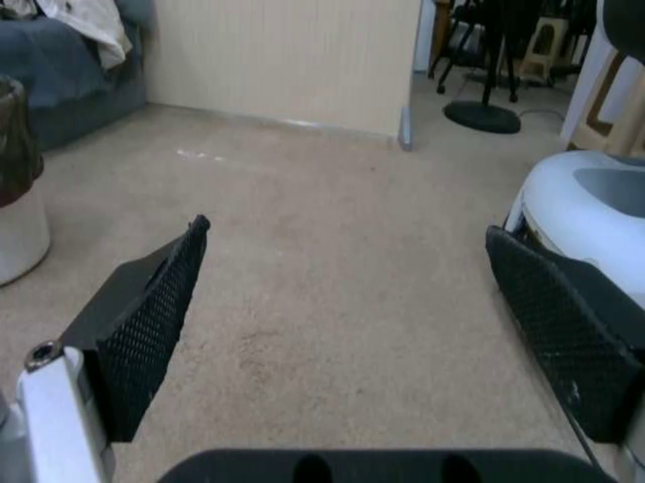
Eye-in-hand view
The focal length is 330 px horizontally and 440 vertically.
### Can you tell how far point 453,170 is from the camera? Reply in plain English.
I'd estimate 118.7 cm.

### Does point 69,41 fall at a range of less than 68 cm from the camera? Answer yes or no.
no

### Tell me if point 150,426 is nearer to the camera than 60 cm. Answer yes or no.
yes

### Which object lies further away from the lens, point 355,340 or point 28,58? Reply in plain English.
Point 28,58, it's more distant.

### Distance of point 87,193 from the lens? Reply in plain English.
It's about 87.7 cm away.

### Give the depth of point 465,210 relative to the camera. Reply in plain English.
Its depth is about 95.7 cm.

